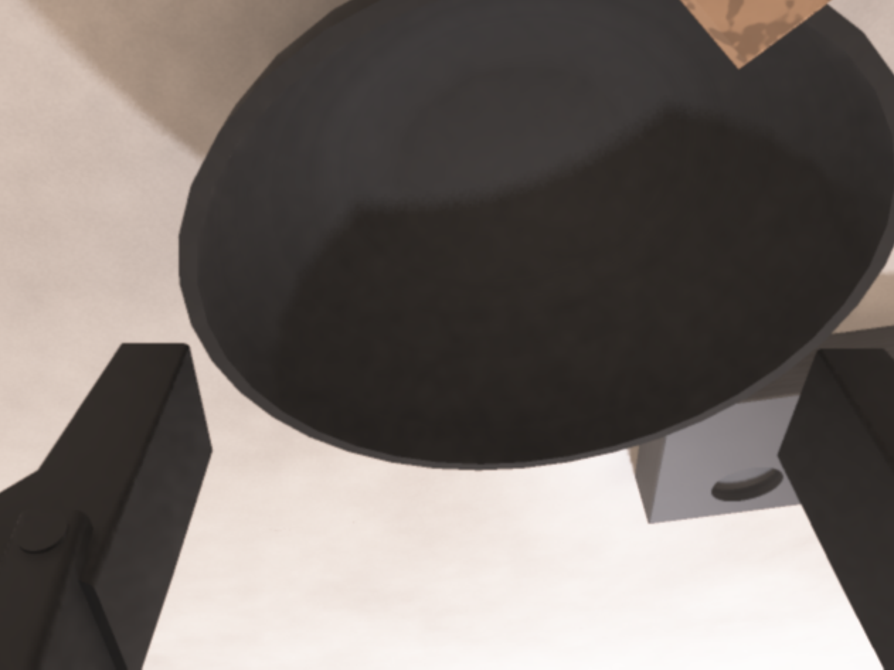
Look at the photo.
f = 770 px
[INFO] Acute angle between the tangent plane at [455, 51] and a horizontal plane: 2 deg
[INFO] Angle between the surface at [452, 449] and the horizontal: 78 deg
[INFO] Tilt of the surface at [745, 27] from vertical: 90 deg
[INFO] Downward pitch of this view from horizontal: 39 deg
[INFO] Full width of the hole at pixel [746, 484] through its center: 2.3 centimeters
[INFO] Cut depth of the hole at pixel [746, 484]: 0.4 centimeters
